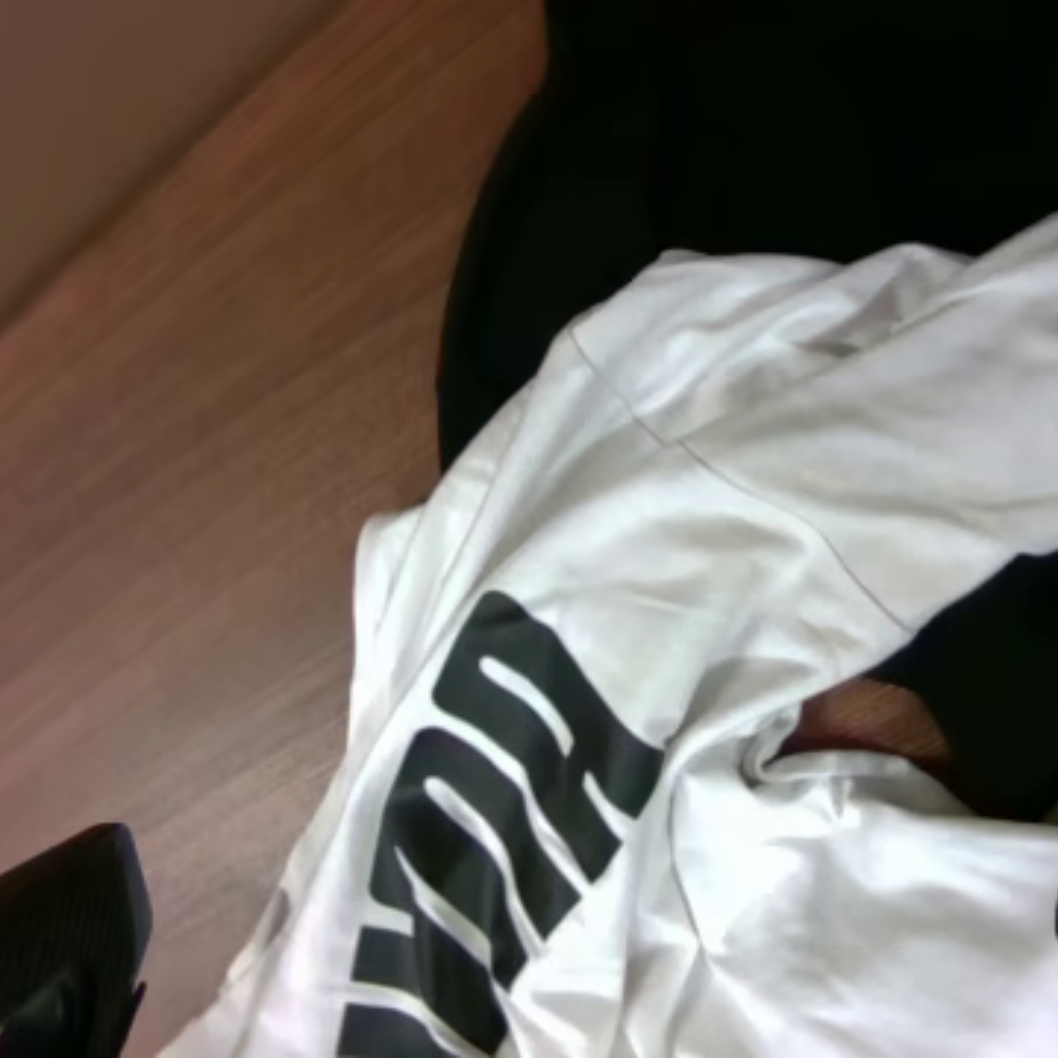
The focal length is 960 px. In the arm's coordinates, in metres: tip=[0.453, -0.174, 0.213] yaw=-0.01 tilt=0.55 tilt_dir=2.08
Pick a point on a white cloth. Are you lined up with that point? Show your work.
White cloth: pixel (803, 436)
Going straight down, the gripper lands at: (815, 679)
Offset right in the image ≈ -0.002 m
Offset up in the image ≈ 0.068 m
Image right, in the arm's axes = (cos(yaw), sin(yaw)) = (cos(-0.01), sin(-0.01)) = (1.000, -0.010)
Image up, in the arm's axes = (-sin(yaw), cos(yaw)) = (0.010, 1.000)
Move = offset right × image right + offset up × image up = -0.002 × (1.000, -0.010) + 0.068 × (0.010, 1.000) = (-0.001, 0.068) m
Goal = tip + move = (0.453, -0.174) + (-0.001, 0.068) = (0.452, -0.106) m
Length of the move = √((-0.001)² + 0.068²) = 0.068 m
Lined up (within 0.02 m)? 0.068 ≥ 0.02, so no
